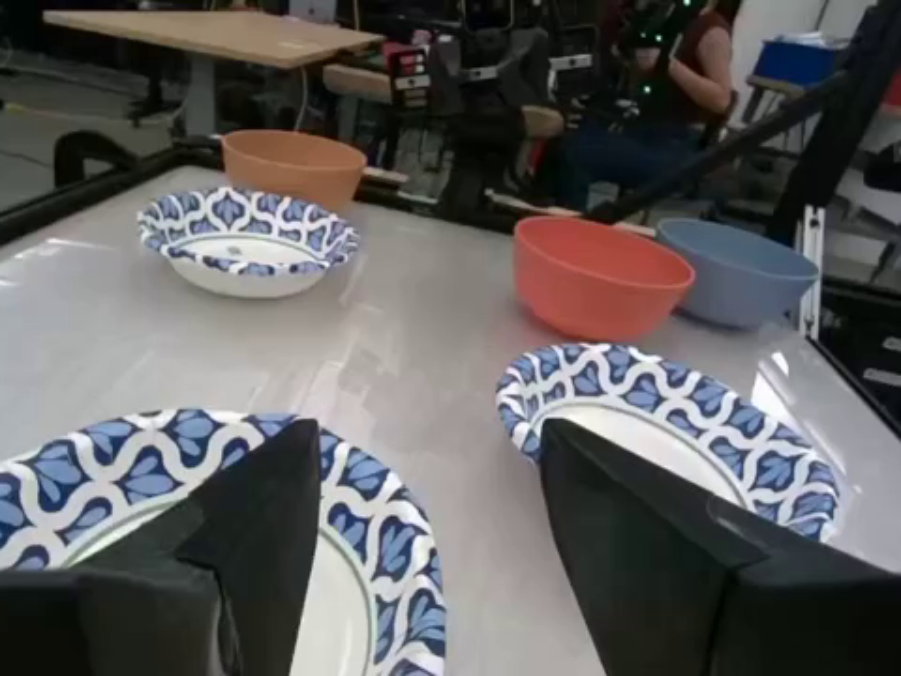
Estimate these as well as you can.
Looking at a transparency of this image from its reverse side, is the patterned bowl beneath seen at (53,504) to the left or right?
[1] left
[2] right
[2] right
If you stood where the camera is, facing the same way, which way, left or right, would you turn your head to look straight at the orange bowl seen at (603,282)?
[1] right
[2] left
[1] right
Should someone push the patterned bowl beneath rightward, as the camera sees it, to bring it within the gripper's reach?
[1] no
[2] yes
[2] yes
